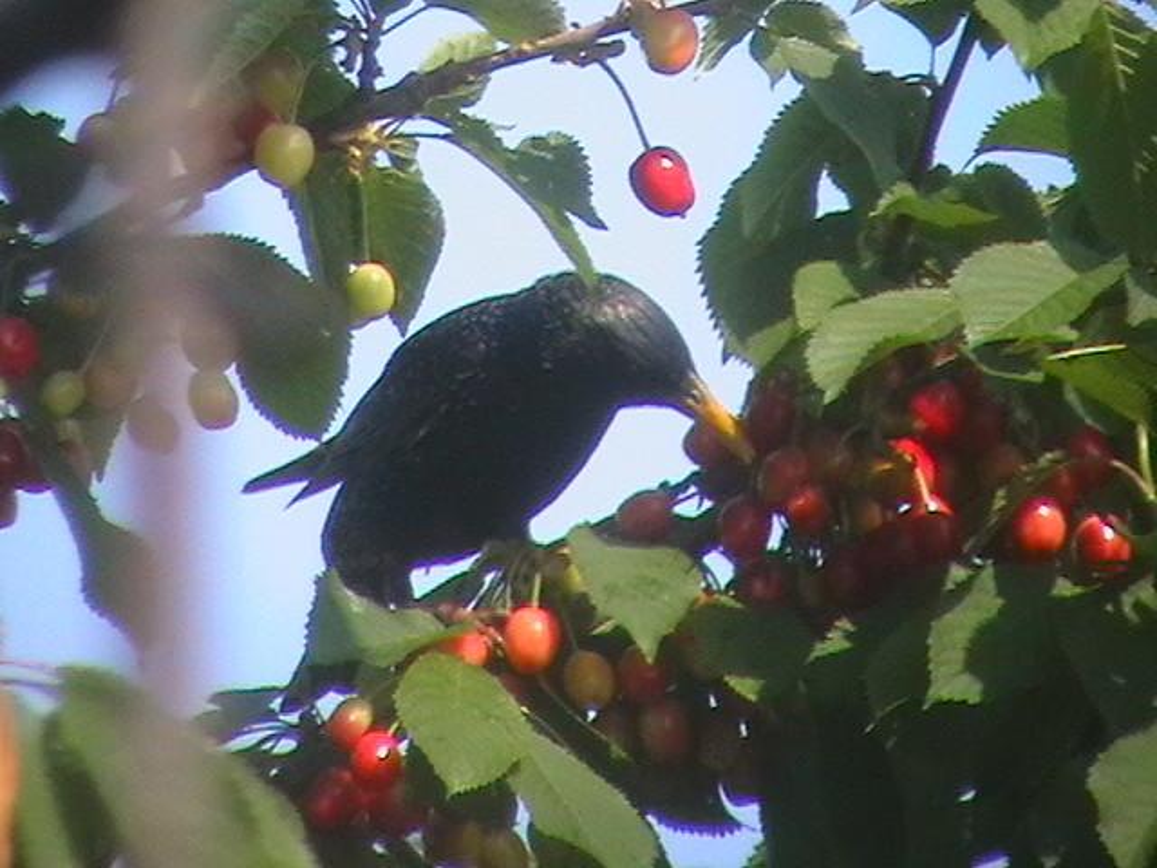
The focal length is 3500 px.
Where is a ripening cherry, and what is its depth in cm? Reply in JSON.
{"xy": [532, 639], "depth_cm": 94.1}
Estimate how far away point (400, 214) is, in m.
0.977
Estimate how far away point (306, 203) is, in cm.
95.3
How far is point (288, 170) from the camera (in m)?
0.898
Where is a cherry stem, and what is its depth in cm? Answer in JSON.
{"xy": [630, 103], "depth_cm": 99.3}
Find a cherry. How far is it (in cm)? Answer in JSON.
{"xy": [662, 181], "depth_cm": 99.8}
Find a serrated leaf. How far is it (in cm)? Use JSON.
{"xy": [272, 328], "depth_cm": 95.3}
